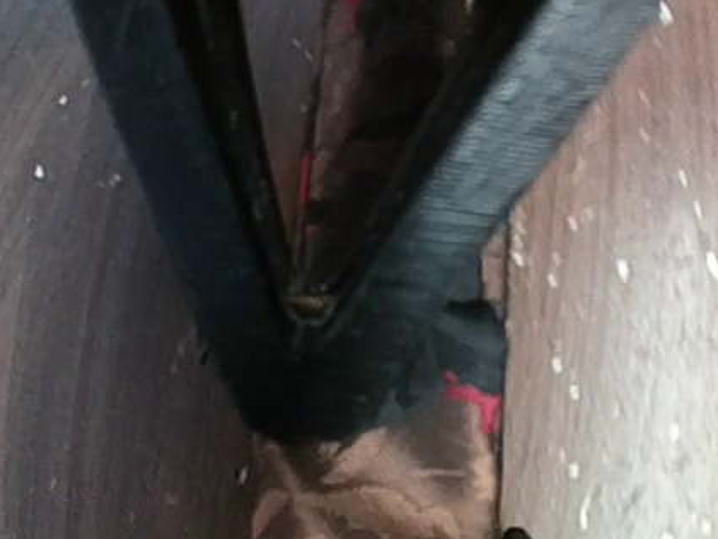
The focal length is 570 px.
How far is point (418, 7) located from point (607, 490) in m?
0.091

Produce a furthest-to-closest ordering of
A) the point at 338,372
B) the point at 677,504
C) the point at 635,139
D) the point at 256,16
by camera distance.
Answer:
1. the point at 256,16
2. the point at 635,139
3. the point at 677,504
4. the point at 338,372

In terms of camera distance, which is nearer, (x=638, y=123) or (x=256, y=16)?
(x=638, y=123)

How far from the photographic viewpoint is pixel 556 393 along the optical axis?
0.102 m

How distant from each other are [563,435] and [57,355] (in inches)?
4.31

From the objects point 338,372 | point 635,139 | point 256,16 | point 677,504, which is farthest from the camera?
point 256,16

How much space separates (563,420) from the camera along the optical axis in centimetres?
10.1

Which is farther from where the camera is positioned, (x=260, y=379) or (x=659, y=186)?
(x=659, y=186)

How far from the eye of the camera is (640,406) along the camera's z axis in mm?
99

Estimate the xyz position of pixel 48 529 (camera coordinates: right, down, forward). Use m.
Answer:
(-0.070, 0.058, 0.107)

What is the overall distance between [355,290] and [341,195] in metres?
0.021

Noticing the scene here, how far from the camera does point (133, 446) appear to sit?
110mm

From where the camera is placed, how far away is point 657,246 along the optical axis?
10.7 cm

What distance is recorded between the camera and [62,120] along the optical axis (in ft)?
0.452

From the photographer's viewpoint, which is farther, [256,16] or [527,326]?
[256,16]

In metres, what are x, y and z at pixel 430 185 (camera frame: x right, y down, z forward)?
(0.007, -0.008, 0.055)

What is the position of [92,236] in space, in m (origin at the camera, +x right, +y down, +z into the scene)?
(-0.063, -0.008, 0.126)

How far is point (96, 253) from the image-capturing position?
124mm

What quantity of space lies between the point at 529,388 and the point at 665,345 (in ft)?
0.096

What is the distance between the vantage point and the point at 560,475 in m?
0.098

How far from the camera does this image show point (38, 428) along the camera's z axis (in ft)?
0.375

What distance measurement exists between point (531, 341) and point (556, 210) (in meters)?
0.028

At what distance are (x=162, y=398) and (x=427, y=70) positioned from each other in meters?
0.082
